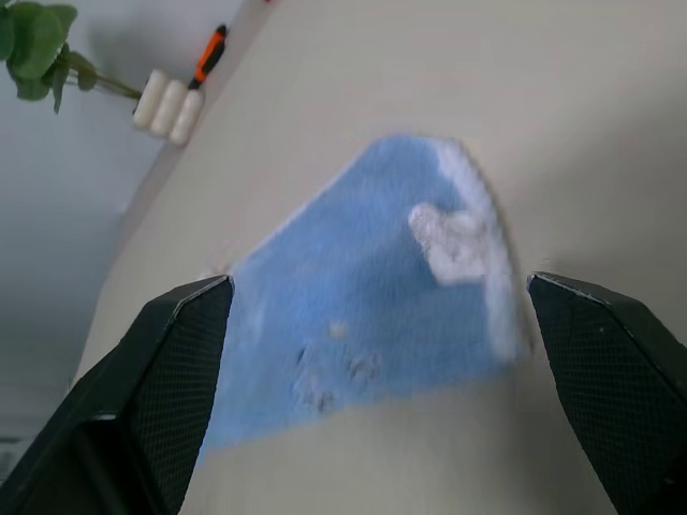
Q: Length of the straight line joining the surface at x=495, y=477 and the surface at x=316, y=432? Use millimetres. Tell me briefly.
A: The distance is about 91 millimeters.
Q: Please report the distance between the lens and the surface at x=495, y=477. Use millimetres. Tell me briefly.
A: About 106 millimeters from the camera.
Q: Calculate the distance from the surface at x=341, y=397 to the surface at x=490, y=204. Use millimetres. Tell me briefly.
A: Roughly 95 millimeters in a straight line.
